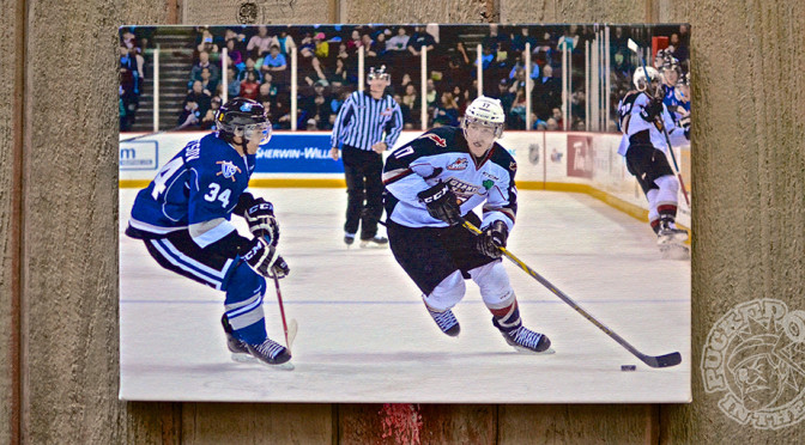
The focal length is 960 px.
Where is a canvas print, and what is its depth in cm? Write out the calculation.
Location: (406, 215)
Opposite edges: (123, 211), (689, 215)
Span in the image = √((689 − 123)² + (215 − 211)²) = 566 px
True span ≈ 45.5 cm
Distance = focal length × true span ÷ span in the image = 960 × 45.5 ÷ 566 = 77.2 cm
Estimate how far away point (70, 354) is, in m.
0.793
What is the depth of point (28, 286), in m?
0.797
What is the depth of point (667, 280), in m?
0.769
